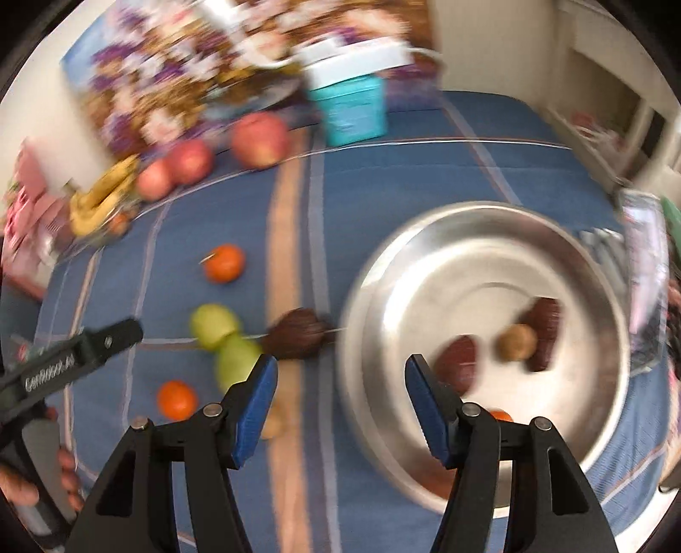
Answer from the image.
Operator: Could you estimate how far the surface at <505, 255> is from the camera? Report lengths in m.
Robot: 0.193 metres
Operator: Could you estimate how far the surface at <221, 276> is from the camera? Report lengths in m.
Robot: 0.227 metres
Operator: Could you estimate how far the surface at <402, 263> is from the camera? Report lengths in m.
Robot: 0.192 metres
